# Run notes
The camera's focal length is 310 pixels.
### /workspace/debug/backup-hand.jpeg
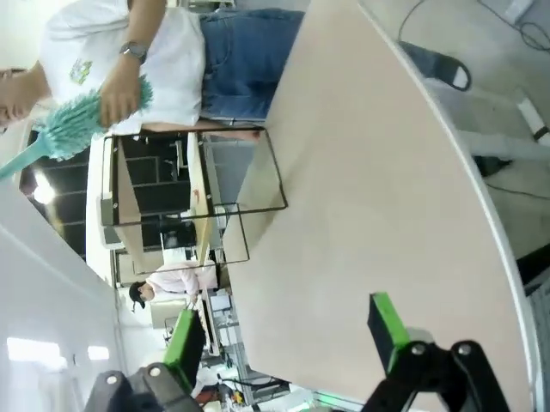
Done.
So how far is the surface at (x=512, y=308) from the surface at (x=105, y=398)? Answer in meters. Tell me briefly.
approx 0.282 m

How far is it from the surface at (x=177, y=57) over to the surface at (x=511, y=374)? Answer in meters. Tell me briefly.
roughly 0.867 m

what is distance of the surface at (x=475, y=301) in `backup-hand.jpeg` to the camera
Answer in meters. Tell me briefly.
0.239 m, roughly.

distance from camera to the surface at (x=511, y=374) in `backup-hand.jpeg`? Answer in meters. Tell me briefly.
It's 0.183 m away.

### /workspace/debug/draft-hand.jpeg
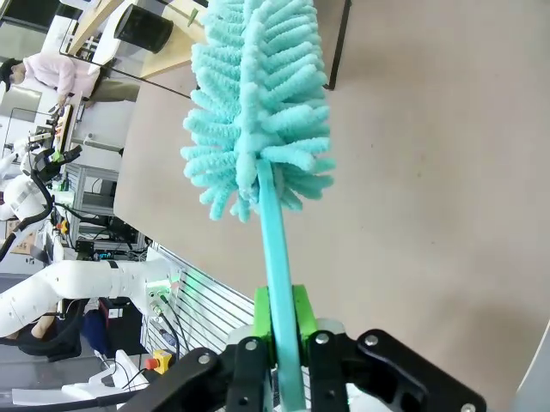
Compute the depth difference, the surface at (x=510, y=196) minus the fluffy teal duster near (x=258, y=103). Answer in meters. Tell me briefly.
Around 0.135 m deeper.

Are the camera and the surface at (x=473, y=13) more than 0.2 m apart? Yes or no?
Yes

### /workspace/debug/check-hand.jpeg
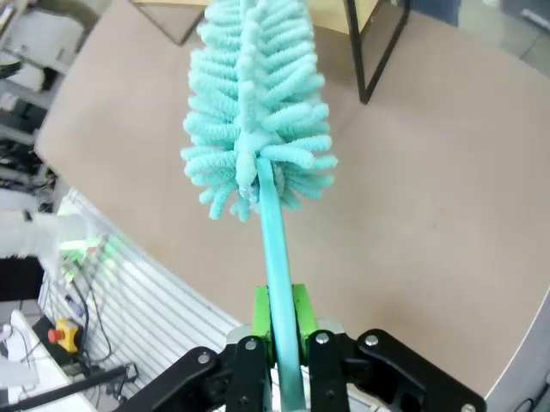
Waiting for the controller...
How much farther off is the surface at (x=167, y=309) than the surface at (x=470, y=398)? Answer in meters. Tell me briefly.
Just about 0.531 m.

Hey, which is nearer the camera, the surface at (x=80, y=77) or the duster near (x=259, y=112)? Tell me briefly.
The duster near (x=259, y=112) sits closer.

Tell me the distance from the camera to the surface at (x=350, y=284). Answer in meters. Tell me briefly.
It's about 0.403 m away.

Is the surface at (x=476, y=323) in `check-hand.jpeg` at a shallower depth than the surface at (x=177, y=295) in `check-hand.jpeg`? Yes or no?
Yes

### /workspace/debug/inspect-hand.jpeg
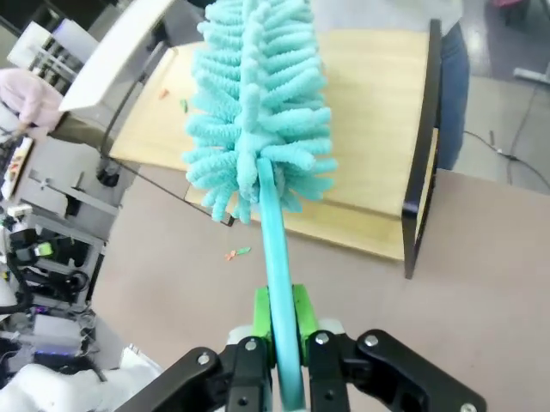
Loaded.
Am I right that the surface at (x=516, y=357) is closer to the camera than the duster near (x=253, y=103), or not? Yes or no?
No

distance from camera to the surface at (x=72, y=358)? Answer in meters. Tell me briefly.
Roughly 1.571 m from the viewpoint.

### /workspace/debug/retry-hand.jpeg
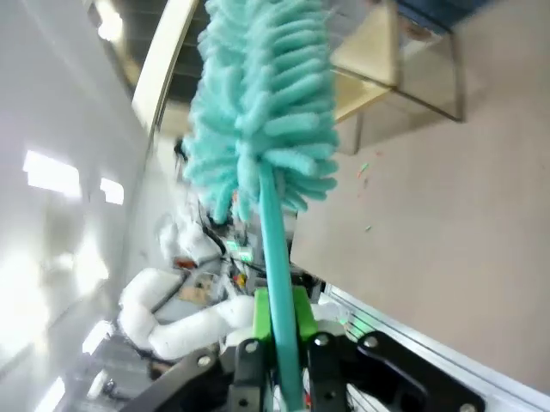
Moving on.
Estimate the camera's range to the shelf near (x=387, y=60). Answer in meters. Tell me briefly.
Approximately 0.470 m.

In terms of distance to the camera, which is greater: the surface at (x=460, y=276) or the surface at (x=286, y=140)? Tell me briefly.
The surface at (x=460, y=276) sits farther back.

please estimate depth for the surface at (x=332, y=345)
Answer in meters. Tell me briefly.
Close to 0.098 m.

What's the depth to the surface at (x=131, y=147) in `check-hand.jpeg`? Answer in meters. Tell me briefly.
I'd estimate 0.551 m.

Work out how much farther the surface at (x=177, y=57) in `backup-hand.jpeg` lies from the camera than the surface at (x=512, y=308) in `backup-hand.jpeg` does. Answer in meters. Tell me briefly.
Estimated 0.504 m.

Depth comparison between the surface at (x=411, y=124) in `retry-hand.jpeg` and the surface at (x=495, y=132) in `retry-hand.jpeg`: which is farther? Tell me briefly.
The more distant is the surface at (x=411, y=124) in `retry-hand.jpeg`.

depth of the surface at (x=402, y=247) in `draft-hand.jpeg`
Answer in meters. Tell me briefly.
0.384 m.

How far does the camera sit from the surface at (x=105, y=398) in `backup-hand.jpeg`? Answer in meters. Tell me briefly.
Close to 0.076 m.

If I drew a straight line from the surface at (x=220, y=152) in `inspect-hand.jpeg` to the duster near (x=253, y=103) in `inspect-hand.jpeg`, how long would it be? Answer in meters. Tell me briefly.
approx 0.031 m

